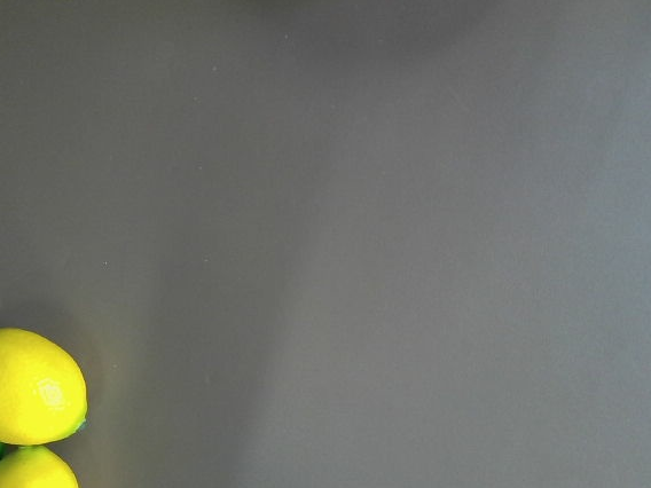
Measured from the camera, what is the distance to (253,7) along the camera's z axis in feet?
1.218

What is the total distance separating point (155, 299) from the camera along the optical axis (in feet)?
1.246

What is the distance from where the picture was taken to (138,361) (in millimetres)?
382

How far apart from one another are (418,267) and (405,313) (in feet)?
0.110

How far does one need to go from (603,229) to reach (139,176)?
32.6cm

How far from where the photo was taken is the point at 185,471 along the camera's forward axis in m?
0.382

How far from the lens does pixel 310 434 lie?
37.7 cm

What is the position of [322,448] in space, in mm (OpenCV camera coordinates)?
(-2, 146, 376)

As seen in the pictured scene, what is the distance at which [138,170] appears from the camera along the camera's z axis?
1.240 ft

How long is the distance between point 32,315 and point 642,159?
1.452 feet

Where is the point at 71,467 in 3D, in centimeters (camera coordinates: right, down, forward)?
(-18.5, 16.3, 38.6)

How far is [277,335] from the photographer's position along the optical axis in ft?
1.233

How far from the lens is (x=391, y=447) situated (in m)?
0.374

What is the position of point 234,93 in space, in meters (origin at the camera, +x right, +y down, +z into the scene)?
(-0.064, -0.106, 0.373)

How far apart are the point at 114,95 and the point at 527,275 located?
12.46 inches

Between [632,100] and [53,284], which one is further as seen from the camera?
[53,284]

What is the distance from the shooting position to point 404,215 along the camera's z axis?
0.369 metres

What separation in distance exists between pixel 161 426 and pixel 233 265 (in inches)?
5.06

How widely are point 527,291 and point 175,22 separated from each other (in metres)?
0.309
